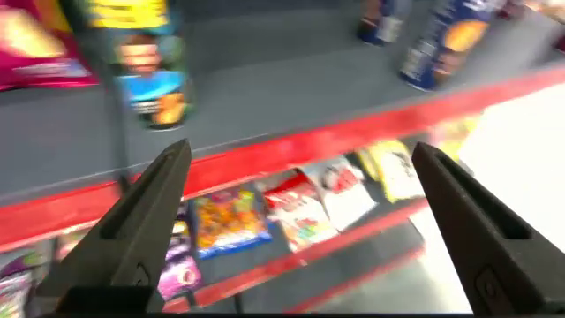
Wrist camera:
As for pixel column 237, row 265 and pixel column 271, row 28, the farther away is pixel column 237, row 265.
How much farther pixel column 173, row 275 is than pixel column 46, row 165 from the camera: 32.5 cm.
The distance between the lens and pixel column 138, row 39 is 22.5 cm.
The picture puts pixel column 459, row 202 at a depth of 9.4 cm.
